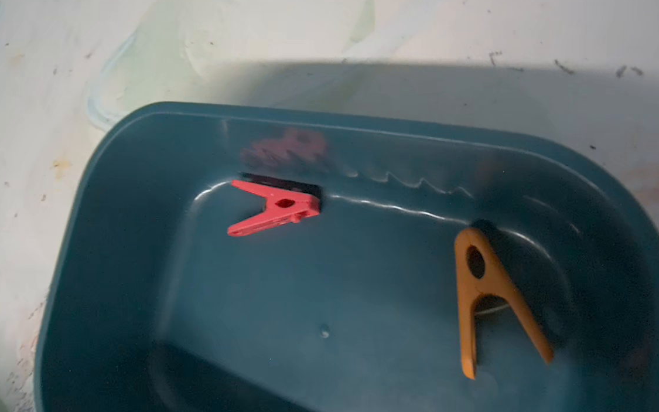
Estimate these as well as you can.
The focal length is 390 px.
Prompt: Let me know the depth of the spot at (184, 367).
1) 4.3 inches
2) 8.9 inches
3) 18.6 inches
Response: 2) 8.9 inches

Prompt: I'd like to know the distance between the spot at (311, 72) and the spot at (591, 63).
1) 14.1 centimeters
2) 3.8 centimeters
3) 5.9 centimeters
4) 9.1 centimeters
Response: 1) 14.1 centimeters

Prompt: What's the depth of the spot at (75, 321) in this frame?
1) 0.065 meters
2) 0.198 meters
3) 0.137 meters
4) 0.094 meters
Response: 2) 0.198 meters

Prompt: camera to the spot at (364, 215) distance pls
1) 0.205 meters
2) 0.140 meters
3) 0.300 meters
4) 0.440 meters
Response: 1) 0.205 meters

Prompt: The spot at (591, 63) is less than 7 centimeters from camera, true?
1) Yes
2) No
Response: 2) No

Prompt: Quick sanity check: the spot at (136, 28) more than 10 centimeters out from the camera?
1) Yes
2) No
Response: 1) Yes

